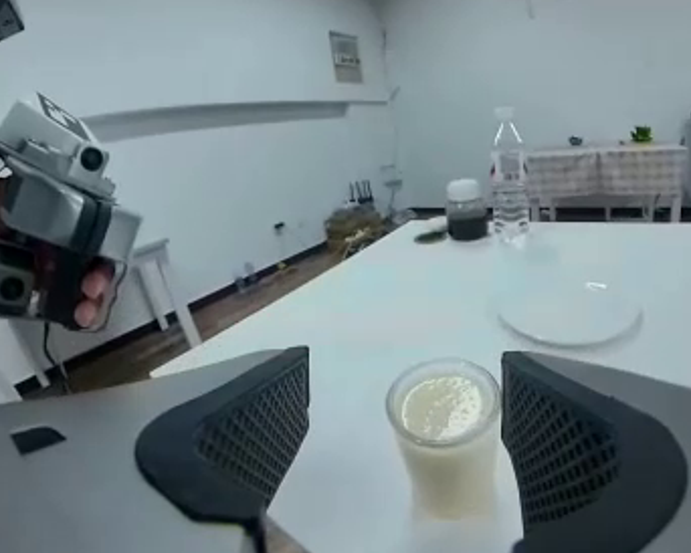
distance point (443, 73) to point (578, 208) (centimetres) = 204
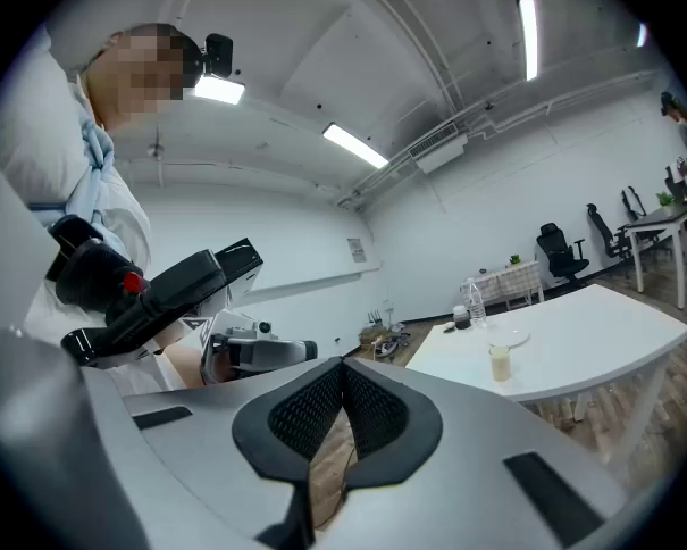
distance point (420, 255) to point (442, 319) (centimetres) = 138
